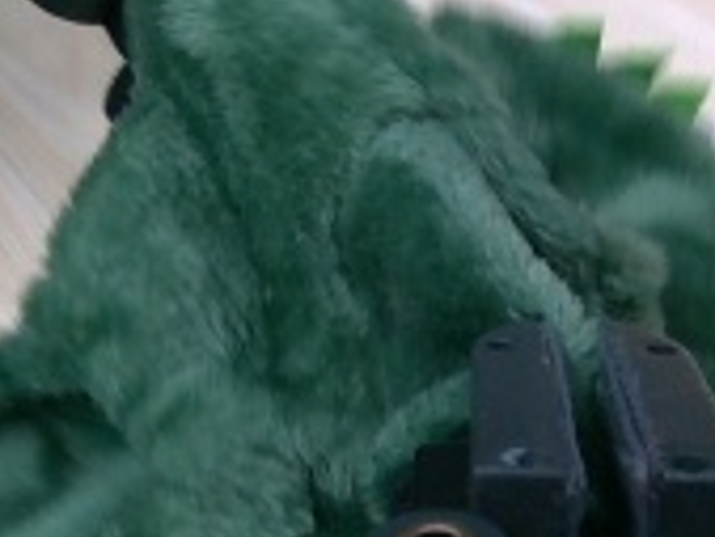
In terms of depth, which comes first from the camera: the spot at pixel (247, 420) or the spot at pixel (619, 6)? the spot at pixel (247, 420)
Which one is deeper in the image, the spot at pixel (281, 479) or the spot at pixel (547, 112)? the spot at pixel (547, 112)
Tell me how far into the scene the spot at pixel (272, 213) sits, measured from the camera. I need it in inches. roughly 5.8 inches
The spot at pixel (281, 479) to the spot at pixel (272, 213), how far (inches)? roughly 1.7 inches
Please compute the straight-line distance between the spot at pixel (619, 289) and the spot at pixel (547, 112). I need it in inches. roughly 2.4 inches
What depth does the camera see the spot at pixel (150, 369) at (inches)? roughly 6.2 inches
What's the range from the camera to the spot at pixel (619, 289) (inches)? roughly 5.9 inches
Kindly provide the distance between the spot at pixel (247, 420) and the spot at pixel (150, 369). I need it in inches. roughly 0.8 inches
